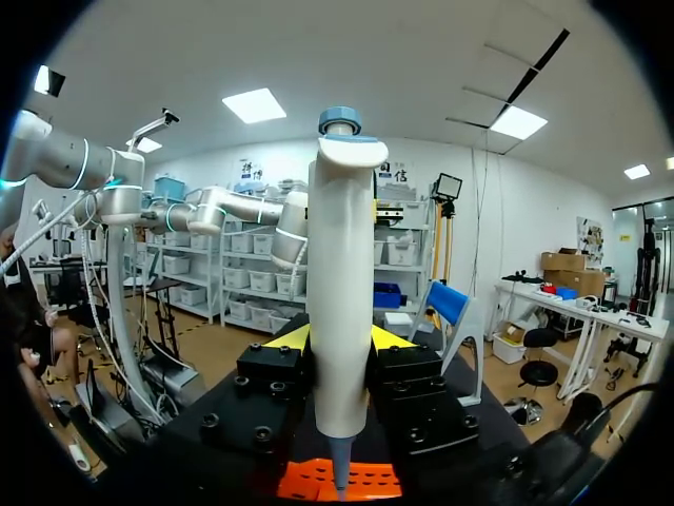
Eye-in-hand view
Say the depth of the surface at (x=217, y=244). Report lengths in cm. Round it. Maybe 266 cm.
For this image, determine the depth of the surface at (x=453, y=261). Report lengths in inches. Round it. 101 in.
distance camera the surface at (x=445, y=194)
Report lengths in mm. The surface at (x=445, y=194) sits about 1872 mm away.
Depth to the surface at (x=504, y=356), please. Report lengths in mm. That's 1634 mm.
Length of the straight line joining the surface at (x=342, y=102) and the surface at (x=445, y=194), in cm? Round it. Roughly 144 cm.
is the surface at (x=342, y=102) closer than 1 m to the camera no
